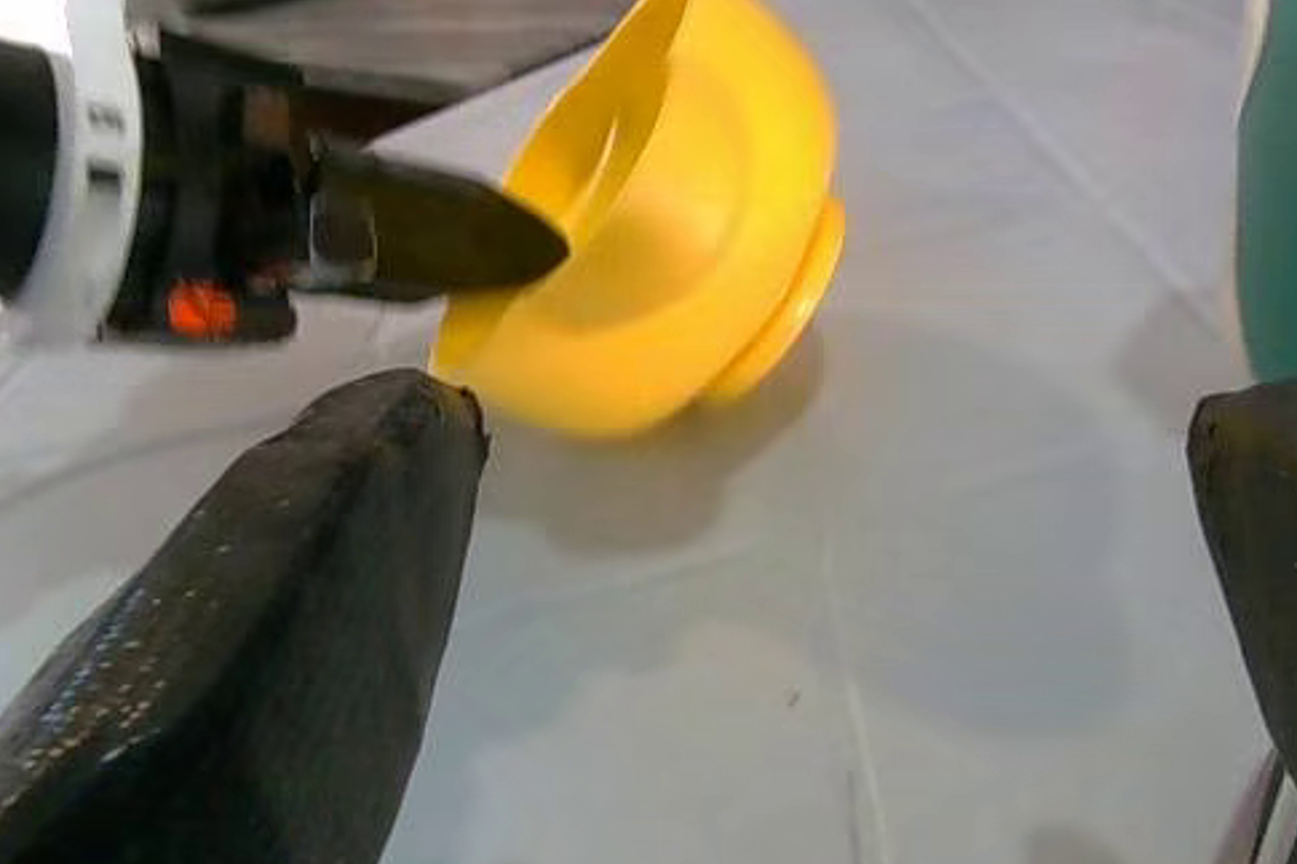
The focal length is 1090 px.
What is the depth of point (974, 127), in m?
0.398
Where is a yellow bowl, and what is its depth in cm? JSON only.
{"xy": [680, 164], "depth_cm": 20.5}
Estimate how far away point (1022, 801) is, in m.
0.163
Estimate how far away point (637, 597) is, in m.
0.210
